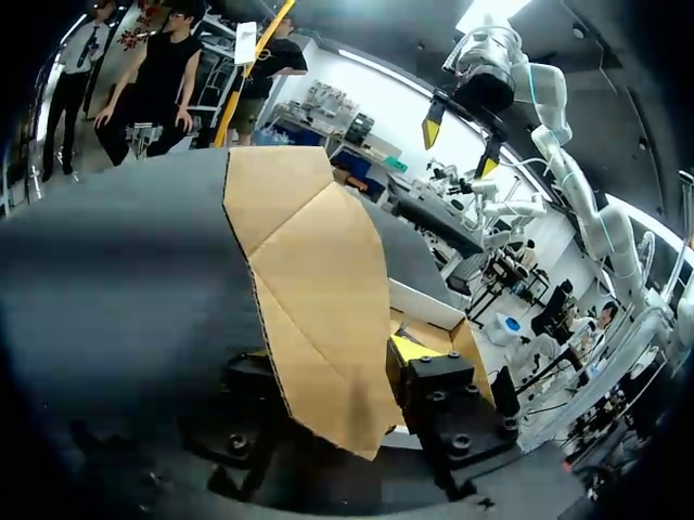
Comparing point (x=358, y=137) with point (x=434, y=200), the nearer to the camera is point (x=434, y=200).
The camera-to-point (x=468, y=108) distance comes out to 0.8 feet.
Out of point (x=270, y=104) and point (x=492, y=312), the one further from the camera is point (x=270, y=104).
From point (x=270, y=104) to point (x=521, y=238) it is 15.1 feet.
